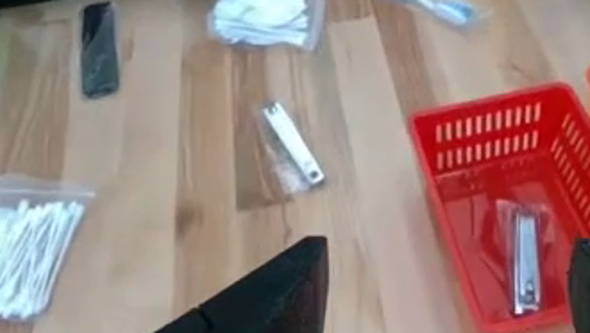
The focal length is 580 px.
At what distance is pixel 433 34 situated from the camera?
0.497 m

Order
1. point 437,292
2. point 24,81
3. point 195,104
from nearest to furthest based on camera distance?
1. point 437,292
2. point 195,104
3. point 24,81

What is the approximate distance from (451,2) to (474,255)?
24.4cm

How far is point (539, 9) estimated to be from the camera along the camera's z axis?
49.3 cm

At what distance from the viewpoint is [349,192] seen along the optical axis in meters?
0.415

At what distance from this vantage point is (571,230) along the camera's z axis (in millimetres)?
361

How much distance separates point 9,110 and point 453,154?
0.371 meters

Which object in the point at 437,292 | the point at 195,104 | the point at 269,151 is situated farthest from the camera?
the point at 195,104

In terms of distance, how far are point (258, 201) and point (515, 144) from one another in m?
0.189

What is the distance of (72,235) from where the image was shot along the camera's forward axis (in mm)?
436

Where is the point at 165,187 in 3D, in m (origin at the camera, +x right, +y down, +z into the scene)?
(-0.093, 0.015, 0.449)

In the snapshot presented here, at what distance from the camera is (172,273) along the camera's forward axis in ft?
1.324

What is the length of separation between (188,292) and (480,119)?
0.732ft

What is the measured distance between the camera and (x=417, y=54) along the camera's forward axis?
1.596 feet

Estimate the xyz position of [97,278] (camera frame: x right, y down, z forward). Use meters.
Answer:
(-0.128, 0.074, 0.412)

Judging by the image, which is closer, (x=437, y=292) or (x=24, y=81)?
(x=437, y=292)

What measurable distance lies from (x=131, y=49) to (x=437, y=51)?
273mm

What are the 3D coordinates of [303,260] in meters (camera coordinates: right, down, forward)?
(0.002, 0.015, 0.094)

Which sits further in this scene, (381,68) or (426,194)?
(381,68)

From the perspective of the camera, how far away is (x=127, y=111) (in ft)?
1.651

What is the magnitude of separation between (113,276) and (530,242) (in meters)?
0.275

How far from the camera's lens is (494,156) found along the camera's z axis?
40.2 centimetres

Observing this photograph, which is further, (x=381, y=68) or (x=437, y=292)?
(x=381, y=68)
